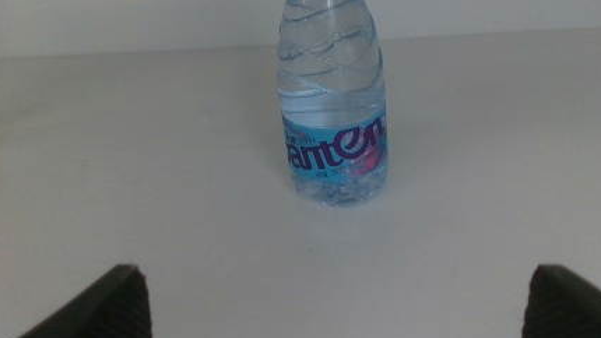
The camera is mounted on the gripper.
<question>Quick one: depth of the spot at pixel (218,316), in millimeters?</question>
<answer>344</answer>
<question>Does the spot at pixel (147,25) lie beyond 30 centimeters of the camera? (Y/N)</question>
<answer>Y.</answer>
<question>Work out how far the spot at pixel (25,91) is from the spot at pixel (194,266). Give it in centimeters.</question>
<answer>34</answer>
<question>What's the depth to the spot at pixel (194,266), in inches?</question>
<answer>15</answer>
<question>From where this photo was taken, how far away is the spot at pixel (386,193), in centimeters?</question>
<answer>42</answer>
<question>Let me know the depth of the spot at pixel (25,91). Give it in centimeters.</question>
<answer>61</answer>
